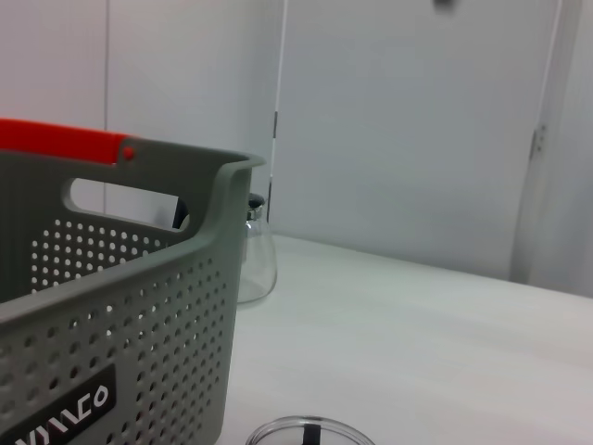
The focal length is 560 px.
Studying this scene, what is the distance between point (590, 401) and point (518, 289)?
12.23 inches

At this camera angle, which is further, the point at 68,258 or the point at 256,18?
the point at 256,18

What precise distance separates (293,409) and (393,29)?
61.0cm

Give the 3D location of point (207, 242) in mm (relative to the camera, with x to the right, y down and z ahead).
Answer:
(-42, 8, 286)

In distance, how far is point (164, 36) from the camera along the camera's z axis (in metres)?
0.639

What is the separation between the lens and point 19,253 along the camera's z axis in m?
0.449

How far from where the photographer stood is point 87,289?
0.209 metres

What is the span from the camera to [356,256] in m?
0.871

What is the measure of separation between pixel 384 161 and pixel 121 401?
68.9 centimetres

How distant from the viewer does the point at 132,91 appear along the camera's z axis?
0.606 metres

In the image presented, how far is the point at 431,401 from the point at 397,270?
1.213 feet

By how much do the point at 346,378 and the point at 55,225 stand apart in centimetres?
26.8

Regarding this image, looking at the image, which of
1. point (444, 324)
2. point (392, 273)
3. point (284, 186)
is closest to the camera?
point (444, 324)

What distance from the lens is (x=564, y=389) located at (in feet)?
1.651

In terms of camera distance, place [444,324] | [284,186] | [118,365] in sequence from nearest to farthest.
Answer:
[118,365]
[444,324]
[284,186]

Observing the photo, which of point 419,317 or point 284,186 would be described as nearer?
point 419,317

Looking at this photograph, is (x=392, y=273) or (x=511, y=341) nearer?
(x=511, y=341)

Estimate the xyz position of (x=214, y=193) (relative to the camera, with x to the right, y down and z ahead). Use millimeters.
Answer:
(-40, -18, 298)

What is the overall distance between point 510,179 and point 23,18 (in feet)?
2.143

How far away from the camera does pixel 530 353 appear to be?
0.573 meters

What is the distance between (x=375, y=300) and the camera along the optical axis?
2.244ft

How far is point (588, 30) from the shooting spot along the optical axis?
0.762 meters

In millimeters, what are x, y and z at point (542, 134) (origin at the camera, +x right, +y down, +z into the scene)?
(354, -129, 801)
